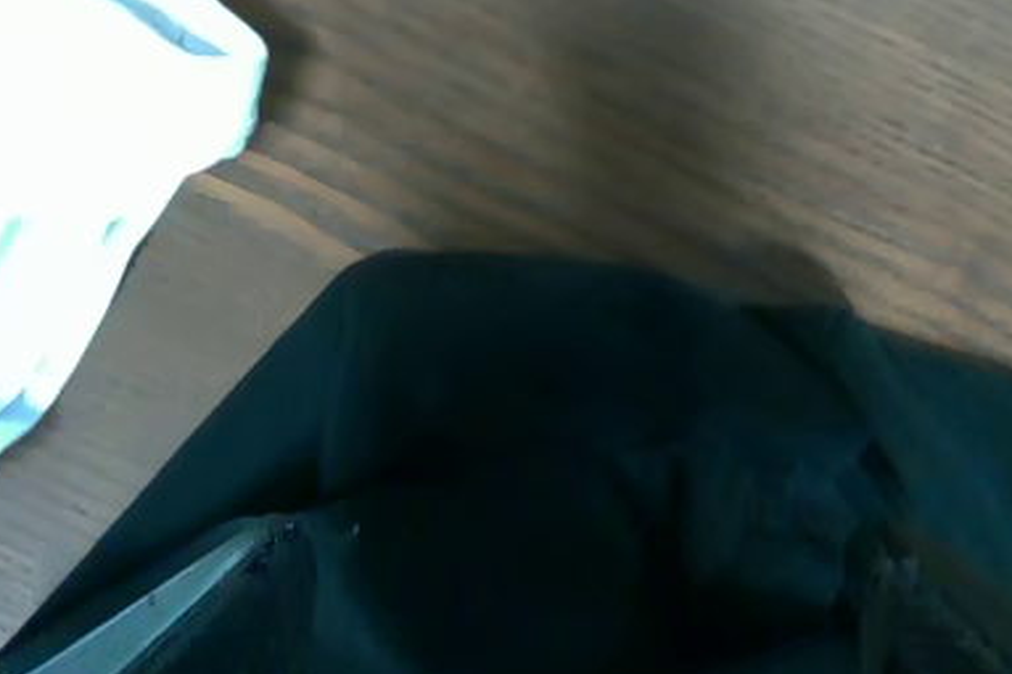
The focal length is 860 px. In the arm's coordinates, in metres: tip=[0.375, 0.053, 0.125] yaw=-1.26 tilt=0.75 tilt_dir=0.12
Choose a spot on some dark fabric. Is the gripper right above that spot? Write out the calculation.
Dark fabric: pixel (632, 482)
Going straight down, the gripper lands at: (485, 528)
Offset right in the picture ≈ 0.038 m
Offset up in the picture ≈ 0.012 m
Picture right, in the arm's axes = (cos(yaw), sin(yaw)) = (cos(-1.26), sin(-1.26)) = (0.306, -0.952)
Picture up, in the arm's axes = (-sin(yaw), cos(yaw)) = (0.952, 0.306)
Move = offset right × picture right + offset up × picture up = 0.038 × (0.306, -0.952) + 0.012 × (0.952, 0.306) = (0.023, -0.033) m
Goal = tip + move = (0.375, 0.053) + (0.023, -0.033) = (0.398, 0.020) m
Length of the move = √(0.023² + (-0.033)²) = 0.040 m
Lined up (within 0.02 m)? 0.040 ≥ 0.02, so no
